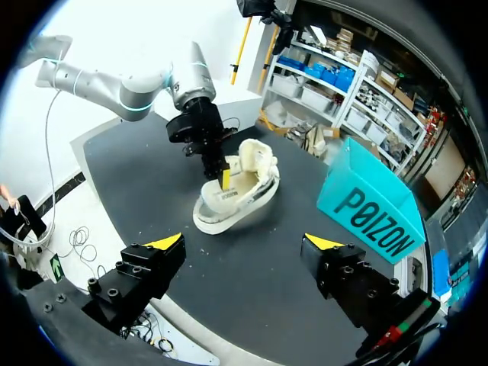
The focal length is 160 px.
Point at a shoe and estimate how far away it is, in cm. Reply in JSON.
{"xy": [219, 209], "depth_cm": 29.2}
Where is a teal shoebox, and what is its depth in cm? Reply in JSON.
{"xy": [363, 196], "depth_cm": 32.2}
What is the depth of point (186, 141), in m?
0.284
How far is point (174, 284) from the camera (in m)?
0.218
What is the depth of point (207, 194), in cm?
28.2
